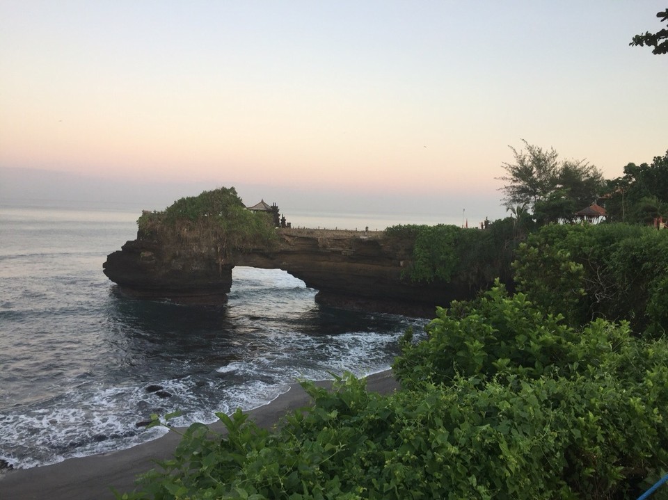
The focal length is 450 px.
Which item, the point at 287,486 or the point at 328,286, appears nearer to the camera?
the point at 287,486

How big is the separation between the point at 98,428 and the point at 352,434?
10.6 m

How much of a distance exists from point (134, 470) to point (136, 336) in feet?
39.6

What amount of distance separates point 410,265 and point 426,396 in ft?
73.8

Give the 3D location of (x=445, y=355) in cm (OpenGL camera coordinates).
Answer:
(118, -112, -475)

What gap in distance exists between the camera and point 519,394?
3592mm

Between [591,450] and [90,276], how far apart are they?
135 ft

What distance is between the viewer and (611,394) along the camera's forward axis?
143 inches

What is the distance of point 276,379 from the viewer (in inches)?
607

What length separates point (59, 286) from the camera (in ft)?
107

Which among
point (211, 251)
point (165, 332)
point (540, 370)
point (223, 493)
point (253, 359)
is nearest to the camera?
point (223, 493)

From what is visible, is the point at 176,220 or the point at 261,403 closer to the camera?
the point at 261,403

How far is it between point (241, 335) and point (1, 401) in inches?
392

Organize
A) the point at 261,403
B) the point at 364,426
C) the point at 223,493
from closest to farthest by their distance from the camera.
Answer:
the point at 223,493
the point at 364,426
the point at 261,403

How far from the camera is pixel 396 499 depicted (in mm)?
2900

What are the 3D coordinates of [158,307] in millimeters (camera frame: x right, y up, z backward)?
(-10454, -3395, -26750)

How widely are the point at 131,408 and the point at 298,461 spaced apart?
11.6m

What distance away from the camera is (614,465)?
142 inches

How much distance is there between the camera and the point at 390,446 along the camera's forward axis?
3264mm

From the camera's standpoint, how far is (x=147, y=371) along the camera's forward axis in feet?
52.3

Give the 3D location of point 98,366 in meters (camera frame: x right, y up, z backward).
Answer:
(-8.55, -4.25, -16.33)

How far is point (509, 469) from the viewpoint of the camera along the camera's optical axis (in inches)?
120

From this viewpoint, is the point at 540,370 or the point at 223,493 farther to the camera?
the point at 540,370
